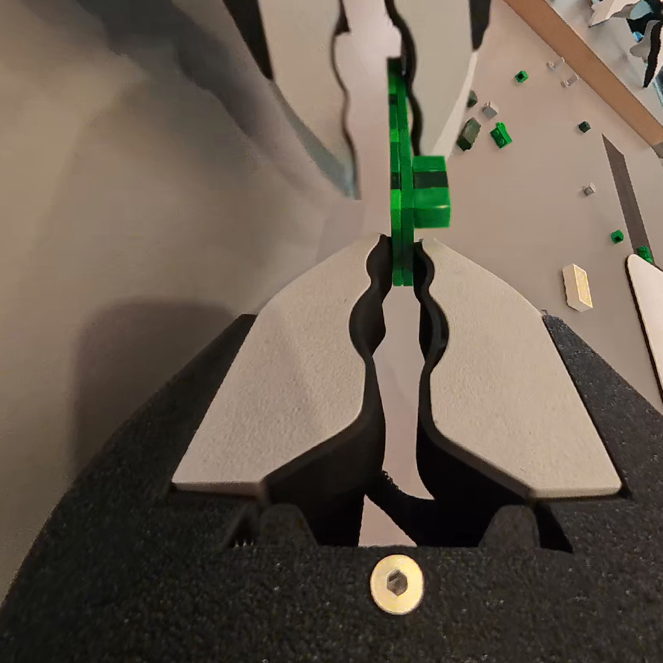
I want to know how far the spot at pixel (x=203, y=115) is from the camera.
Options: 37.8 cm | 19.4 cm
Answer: 19.4 cm
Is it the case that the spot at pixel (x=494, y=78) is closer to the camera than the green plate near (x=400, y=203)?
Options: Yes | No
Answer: No
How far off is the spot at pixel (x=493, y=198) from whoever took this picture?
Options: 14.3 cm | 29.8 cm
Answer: 29.8 cm
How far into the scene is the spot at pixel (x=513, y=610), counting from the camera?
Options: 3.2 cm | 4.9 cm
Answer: 4.9 cm
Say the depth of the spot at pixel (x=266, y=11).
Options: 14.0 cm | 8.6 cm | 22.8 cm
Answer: 14.0 cm
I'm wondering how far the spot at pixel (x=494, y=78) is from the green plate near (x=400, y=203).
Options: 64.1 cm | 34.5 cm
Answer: 34.5 cm
